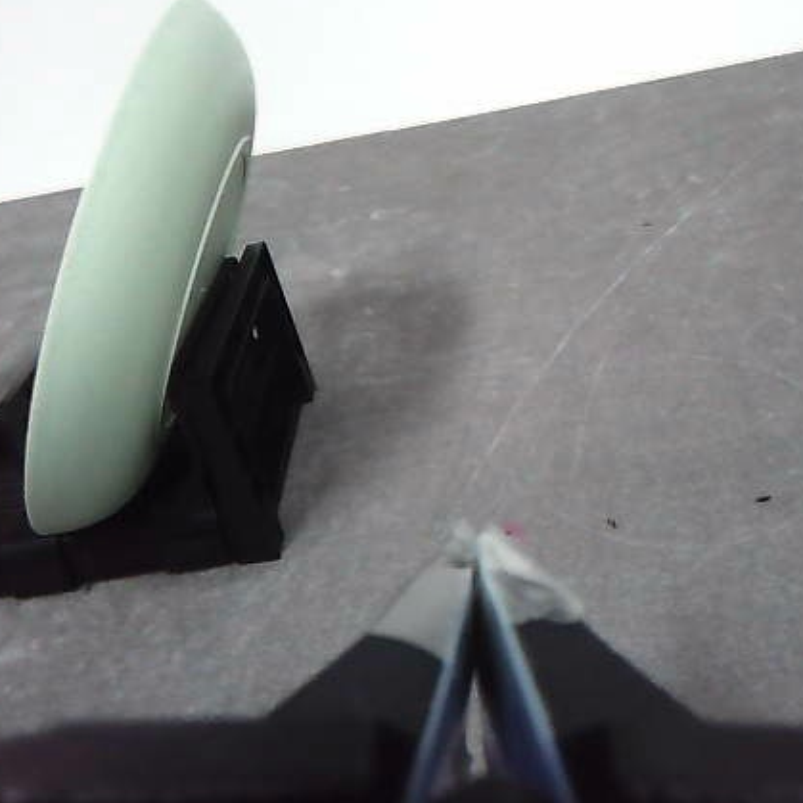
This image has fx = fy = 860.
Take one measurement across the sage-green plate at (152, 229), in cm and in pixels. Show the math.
Physical span ≈ 17.5 cm
Edge pixels: (45, 531), (227, 23)
Span in the image = √((227 - 45)² + (531 - 23)²) = 540 px
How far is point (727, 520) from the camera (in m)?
0.29
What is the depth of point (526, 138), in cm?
66.4
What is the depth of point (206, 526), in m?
0.31
